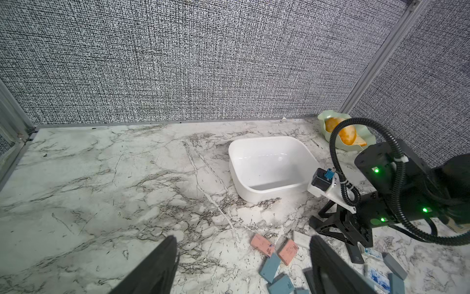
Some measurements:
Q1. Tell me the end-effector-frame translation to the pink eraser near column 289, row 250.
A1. 10.0cm right; 23.3cm down; 14.9cm forward

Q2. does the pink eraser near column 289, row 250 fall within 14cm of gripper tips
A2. No

